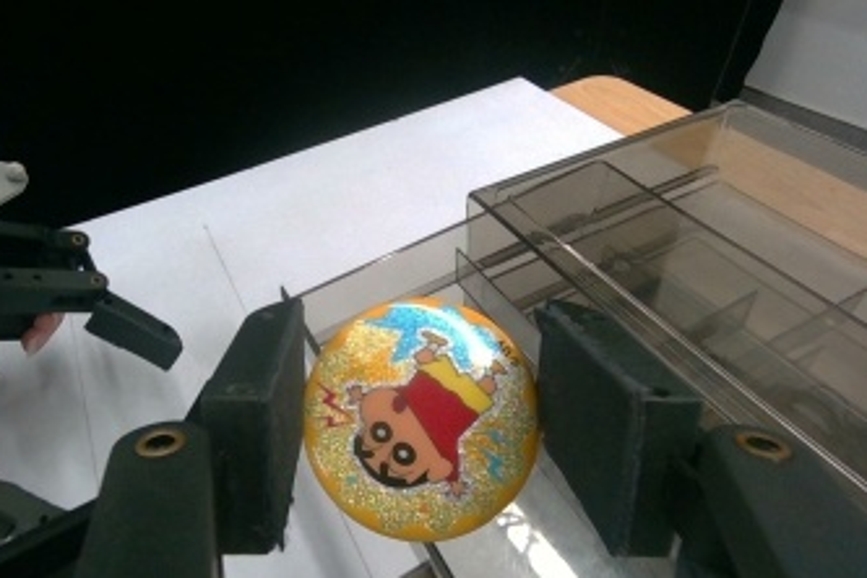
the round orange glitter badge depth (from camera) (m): 0.085
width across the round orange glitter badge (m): 0.036
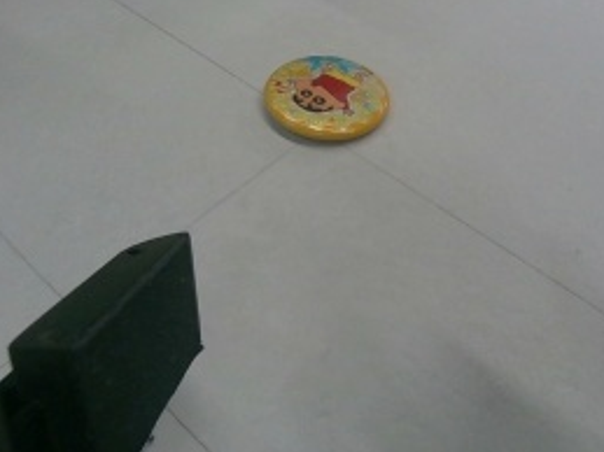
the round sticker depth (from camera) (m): 0.174
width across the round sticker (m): 0.043
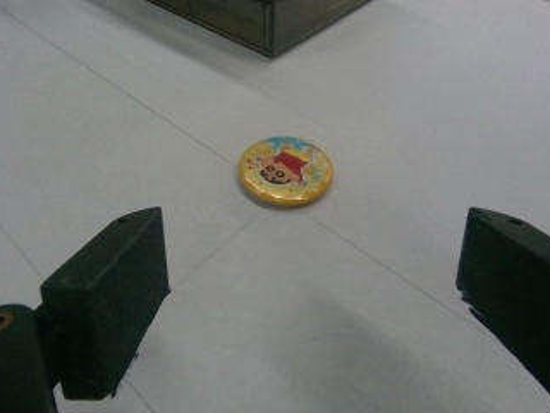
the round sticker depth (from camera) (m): 0.171
